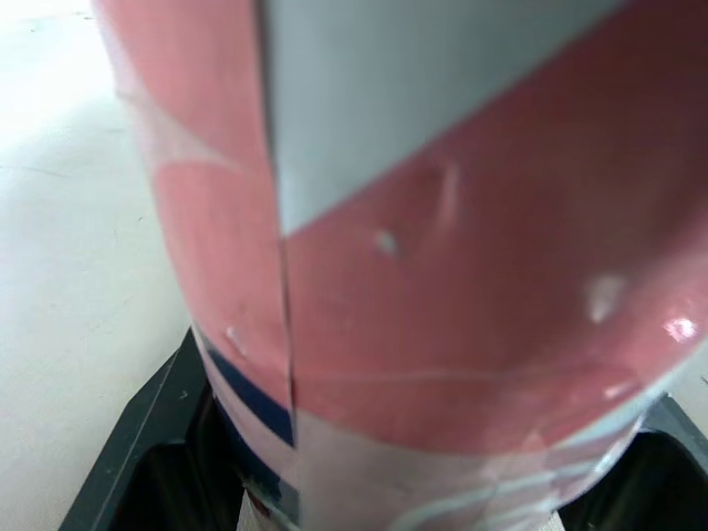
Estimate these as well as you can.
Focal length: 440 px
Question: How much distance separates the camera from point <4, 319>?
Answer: 4.4 inches.

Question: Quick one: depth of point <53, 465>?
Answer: 3.5 inches.

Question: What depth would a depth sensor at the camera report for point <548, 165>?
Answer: 1.7 inches.

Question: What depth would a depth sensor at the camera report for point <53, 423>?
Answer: 3.7 inches.

